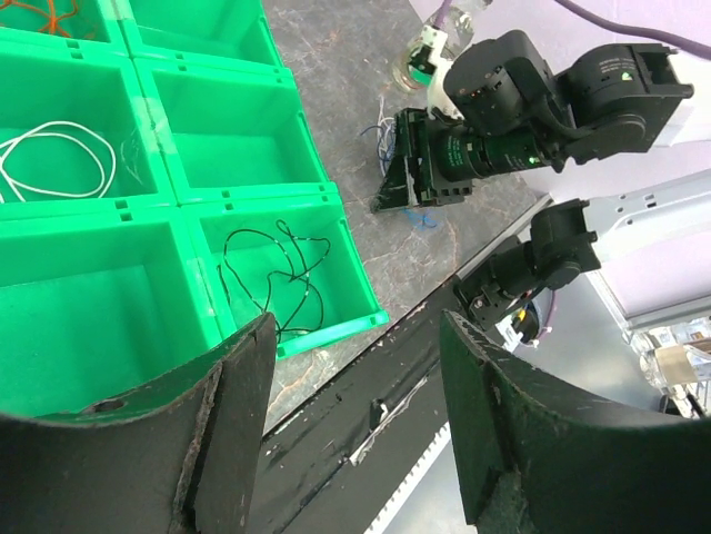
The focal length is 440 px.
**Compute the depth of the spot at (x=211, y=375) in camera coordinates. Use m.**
0.092 m

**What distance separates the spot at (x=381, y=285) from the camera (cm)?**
48.6 cm

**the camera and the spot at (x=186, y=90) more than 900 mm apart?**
Nope

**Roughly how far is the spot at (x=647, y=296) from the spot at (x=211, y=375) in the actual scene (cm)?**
90.1 cm

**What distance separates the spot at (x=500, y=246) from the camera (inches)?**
25.8 in

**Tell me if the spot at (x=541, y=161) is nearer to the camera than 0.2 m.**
Nope

